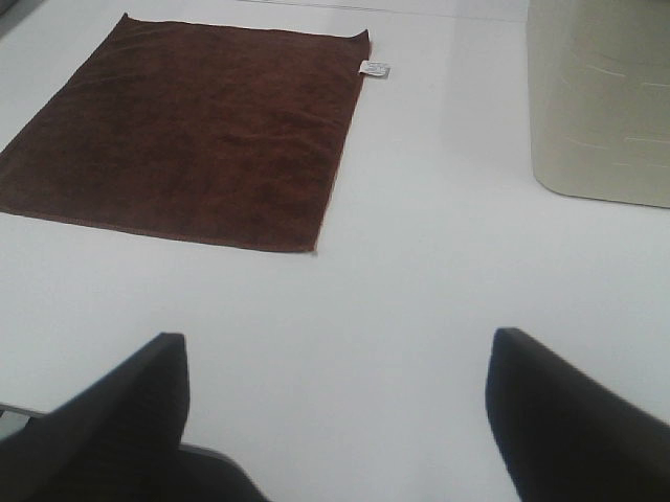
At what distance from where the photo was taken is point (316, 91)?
59.3 cm

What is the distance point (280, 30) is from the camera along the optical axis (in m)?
0.681

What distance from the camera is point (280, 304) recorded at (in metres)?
0.413

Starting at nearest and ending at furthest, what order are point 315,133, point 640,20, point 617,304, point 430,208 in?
point 640,20 < point 617,304 < point 430,208 < point 315,133

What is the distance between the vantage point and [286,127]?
1.811ft

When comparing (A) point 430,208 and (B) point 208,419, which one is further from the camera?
(A) point 430,208

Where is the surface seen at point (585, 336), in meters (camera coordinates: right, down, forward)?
(0.184, 0.076, 0.388)

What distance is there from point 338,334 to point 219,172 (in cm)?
21.2

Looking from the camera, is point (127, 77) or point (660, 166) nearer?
point (660, 166)

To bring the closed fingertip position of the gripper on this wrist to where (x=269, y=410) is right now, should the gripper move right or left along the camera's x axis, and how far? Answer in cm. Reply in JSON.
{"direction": "left", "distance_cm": 4.5}

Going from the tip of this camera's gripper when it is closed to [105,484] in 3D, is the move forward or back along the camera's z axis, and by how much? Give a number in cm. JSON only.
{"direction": "back", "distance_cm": 4.1}

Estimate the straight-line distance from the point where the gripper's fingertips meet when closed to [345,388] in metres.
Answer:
0.259

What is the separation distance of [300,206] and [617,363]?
279mm

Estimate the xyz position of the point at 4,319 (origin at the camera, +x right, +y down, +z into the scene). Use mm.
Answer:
(-257, 68, 412)

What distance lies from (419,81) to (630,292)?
32.2 centimetres

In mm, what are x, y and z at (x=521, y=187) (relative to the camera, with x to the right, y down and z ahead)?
(174, -42, 489)

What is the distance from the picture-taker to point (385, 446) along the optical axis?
34.1 centimetres

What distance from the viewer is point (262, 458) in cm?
33.9

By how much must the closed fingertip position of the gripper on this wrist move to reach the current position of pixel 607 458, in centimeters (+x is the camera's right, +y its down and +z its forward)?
(3.8, 0.0, -4.6)

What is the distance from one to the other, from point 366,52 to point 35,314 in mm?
455

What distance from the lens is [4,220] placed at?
1.569 ft

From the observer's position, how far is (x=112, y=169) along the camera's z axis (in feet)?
1.687

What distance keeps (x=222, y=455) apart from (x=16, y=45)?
60.6 cm

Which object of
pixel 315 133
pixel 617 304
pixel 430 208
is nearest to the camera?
pixel 617 304

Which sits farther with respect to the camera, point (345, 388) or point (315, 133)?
point (315, 133)

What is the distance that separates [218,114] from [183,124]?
3.8 centimetres

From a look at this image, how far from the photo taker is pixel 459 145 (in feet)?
1.739
